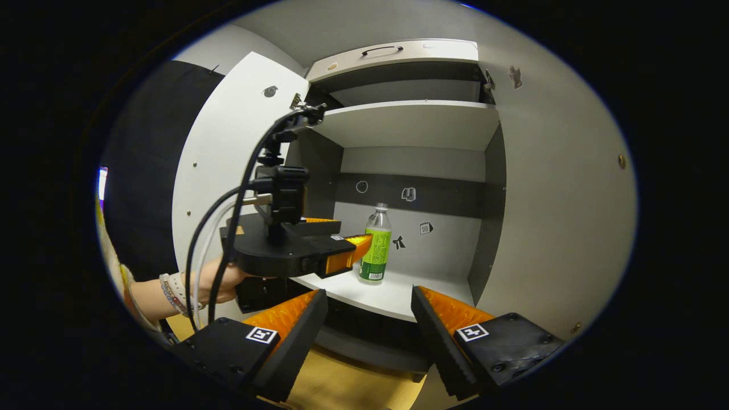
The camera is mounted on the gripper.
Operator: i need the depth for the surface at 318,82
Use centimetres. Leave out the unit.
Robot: 41.1
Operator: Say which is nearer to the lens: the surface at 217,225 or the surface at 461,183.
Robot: surface at 217,225
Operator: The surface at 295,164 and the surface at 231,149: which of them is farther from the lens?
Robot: surface at 295,164
